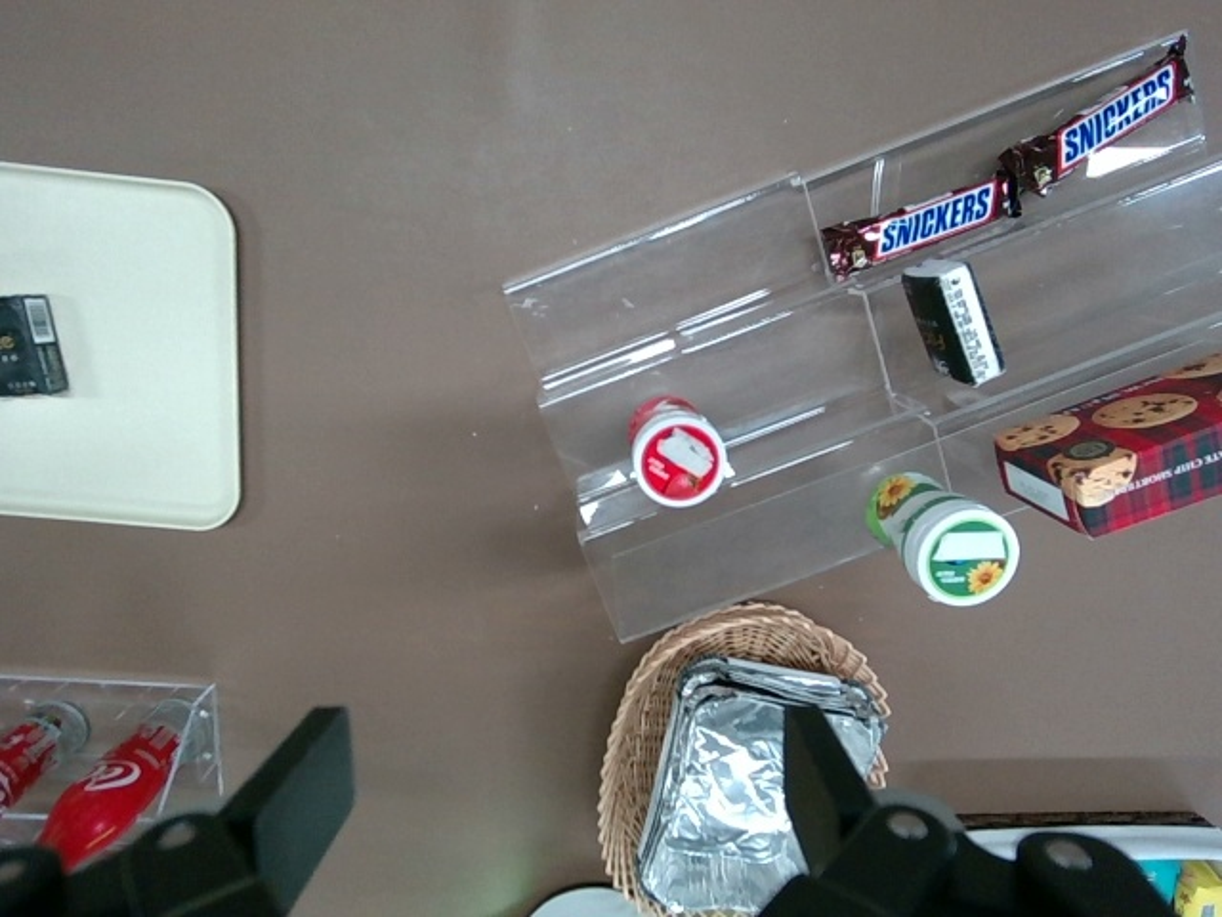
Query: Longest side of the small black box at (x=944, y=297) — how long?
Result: about 3.1 inches
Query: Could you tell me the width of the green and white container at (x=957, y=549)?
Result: about 1.8 inches
